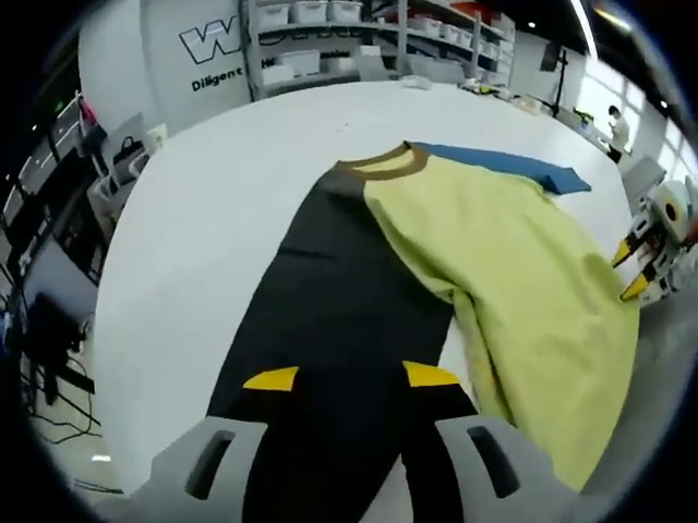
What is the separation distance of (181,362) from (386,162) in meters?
0.309

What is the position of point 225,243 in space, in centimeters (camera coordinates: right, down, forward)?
(-12.5, -1.7, 20.2)

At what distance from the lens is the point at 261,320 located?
15.2 centimetres

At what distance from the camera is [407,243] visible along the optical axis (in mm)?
182

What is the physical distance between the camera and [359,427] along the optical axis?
10.2 centimetres

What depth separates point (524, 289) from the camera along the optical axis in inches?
6.26

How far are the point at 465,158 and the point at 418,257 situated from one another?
23.0 cm

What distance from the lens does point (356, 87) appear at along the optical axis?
720 mm

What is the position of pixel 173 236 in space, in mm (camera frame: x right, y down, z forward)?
(-214, -29, 214)

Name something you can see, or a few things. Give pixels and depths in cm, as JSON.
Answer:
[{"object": "desk", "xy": [218, 207], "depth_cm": 24.1}]

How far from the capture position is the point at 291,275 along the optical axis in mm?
176

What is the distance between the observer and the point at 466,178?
26.2 cm

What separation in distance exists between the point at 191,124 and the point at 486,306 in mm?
2633

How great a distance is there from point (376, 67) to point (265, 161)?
2182mm

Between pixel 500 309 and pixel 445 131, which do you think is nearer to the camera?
pixel 500 309

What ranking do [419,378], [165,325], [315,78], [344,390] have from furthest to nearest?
1. [315,78]
2. [165,325]
3. [344,390]
4. [419,378]

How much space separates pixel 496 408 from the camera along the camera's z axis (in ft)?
0.344

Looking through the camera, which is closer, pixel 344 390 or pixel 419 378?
pixel 419 378
